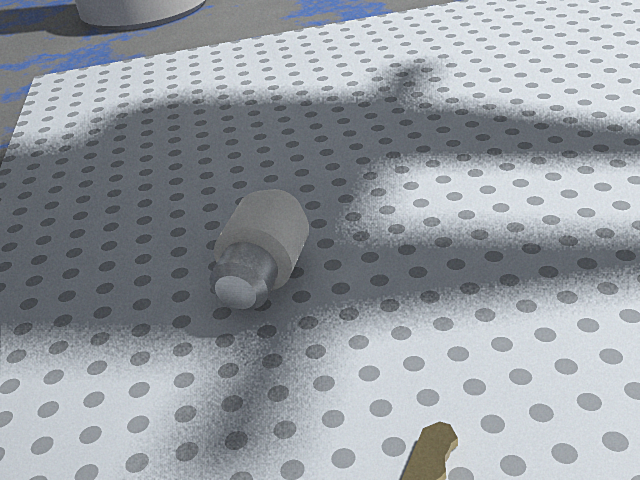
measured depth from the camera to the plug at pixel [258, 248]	192 mm
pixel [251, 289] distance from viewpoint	187 mm
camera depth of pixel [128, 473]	160 mm
